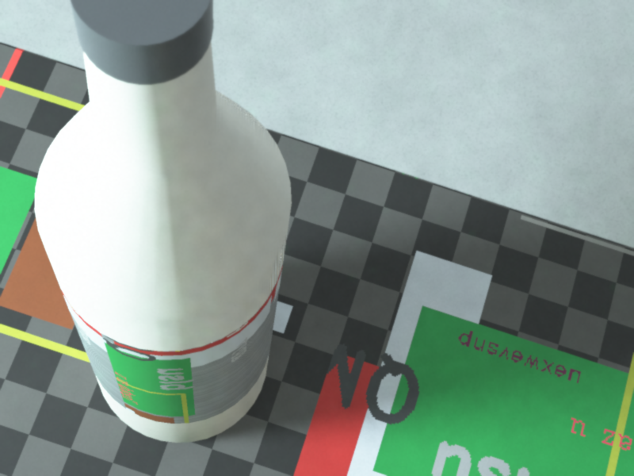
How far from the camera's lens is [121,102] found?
0.876ft

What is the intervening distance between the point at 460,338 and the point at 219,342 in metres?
0.188

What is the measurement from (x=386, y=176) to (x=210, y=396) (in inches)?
6.61

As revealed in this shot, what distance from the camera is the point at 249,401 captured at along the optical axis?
19.80 inches

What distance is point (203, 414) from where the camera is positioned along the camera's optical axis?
467 mm

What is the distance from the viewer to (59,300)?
53.1 centimetres

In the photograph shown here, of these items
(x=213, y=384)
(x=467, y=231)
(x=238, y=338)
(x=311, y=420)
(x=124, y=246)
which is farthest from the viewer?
(x=467, y=231)

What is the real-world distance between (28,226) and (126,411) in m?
0.111

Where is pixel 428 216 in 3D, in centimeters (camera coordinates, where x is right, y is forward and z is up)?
(5.3, 56.0, 1.0)

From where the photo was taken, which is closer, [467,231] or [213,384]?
[213,384]

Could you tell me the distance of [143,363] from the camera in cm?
39.0

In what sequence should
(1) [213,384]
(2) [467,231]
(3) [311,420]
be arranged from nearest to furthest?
(1) [213,384] < (3) [311,420] < (2) [467,231]

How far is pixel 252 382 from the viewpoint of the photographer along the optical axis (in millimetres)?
475

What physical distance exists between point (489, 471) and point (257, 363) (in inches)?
5.14

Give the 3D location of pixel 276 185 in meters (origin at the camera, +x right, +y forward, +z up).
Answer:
(-0.012, 0.345, 0.015)

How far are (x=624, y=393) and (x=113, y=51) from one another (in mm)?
360

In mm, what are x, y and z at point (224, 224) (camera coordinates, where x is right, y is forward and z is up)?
(-25, 323, 4)

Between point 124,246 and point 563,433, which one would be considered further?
point 563,433

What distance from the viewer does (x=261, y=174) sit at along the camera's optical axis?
0.334 meters

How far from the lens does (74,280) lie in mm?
339

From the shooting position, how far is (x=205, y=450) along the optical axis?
0.513 m

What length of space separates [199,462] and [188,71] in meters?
0.286
